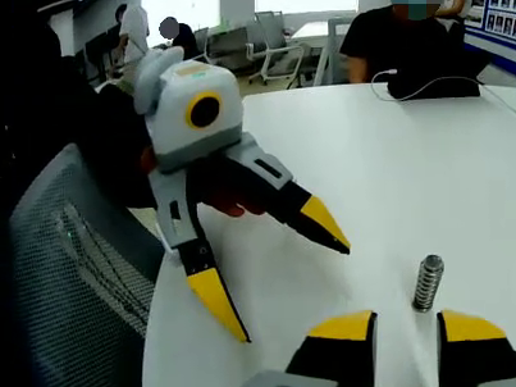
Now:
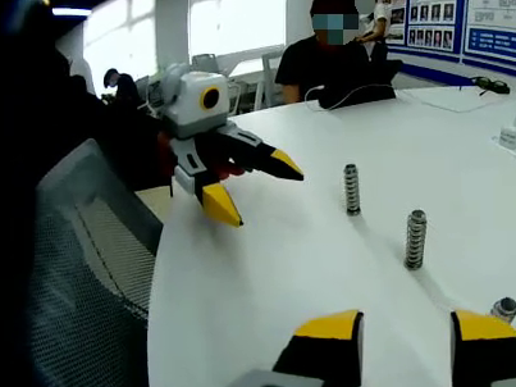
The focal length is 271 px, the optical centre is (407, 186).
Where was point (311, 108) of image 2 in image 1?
[378, 95]
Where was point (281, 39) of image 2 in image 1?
[353, 4]
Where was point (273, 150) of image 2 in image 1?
[306, 198]
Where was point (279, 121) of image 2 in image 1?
[339, 105]
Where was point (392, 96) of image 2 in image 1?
[475, 94]
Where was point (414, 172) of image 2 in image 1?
[507, 235]
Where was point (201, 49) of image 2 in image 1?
[268, 5]
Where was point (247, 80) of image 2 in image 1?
[311, 43]
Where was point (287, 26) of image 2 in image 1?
out of view
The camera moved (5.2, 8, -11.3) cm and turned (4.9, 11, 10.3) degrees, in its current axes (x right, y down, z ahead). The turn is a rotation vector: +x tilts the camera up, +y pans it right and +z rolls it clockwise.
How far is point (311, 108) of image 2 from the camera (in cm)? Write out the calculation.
Same point in image 1: (378, 95)
Lens distortion: too large to triangulate
Estimated depth ≈ 67.3 cm
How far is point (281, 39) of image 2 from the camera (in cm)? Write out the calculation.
Same point in image 1: (353, 4)
Lens distortion: too large to triangulate
Estimated depth ≈ 365.5 cm
